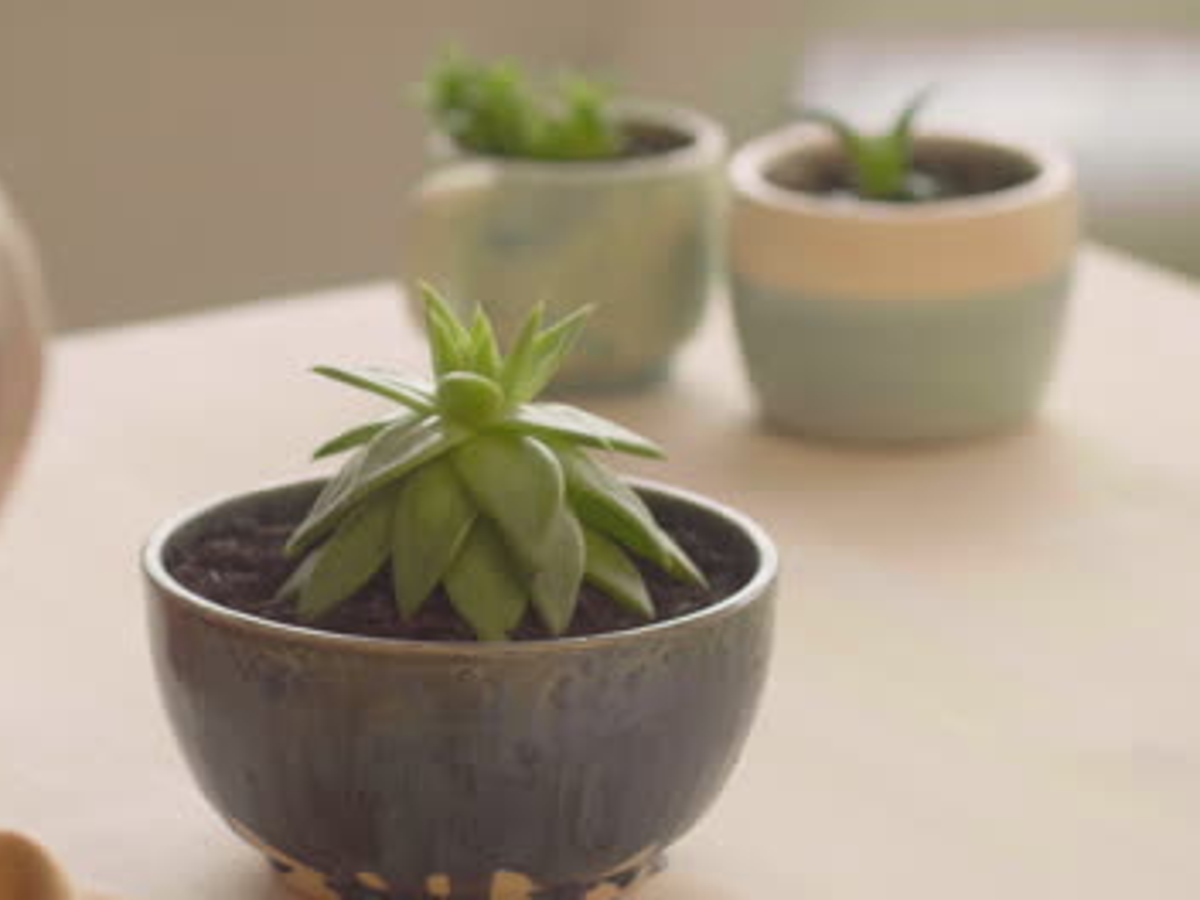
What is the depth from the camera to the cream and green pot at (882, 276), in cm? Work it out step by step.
Edges: (726, 270), (1074, 270)
Physical size parallel to the image plane ~ 11.5 cm
Size in pixels = 1074 - 726 = 348 px
Focal length ~ 4240 px
Distance from the camera = focal length * physical size / size in pixels = 4240 * 11.5 / 348 = 140.1 cm
